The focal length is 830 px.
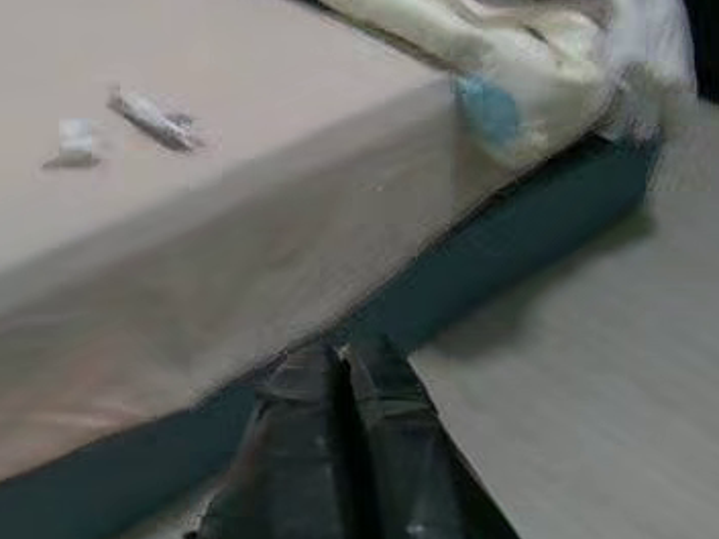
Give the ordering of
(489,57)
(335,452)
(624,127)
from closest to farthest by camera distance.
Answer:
(335,452) → (489,57) → (624,127)

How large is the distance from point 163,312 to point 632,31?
0.71 metres

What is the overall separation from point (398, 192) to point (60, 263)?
39.4 centimetres

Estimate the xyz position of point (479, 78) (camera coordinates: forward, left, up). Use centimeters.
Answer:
(97.9, -13.5, 22.0)

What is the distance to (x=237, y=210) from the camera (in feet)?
2.64

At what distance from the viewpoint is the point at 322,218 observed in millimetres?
881

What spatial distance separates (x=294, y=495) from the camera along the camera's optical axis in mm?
72

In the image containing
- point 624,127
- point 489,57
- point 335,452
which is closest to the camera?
point 335,452

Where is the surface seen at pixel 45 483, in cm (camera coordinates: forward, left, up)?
(78.5, 31.0, -21.2)

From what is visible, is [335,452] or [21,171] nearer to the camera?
[335,452]

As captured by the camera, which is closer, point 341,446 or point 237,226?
point 341,446

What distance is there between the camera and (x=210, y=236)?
79.7 centimetres

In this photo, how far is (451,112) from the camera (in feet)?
3.15

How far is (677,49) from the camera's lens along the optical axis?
1214mm

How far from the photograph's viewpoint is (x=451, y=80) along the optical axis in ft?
3.19

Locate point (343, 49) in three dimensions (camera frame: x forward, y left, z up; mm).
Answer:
(1013, 22, 267)

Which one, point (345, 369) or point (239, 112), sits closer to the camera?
point (345, 369)

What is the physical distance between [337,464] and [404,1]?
102.7 centimetres

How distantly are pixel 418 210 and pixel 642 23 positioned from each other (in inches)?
16.78

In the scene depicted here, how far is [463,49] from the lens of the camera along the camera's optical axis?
0.98 meters

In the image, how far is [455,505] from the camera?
72mm
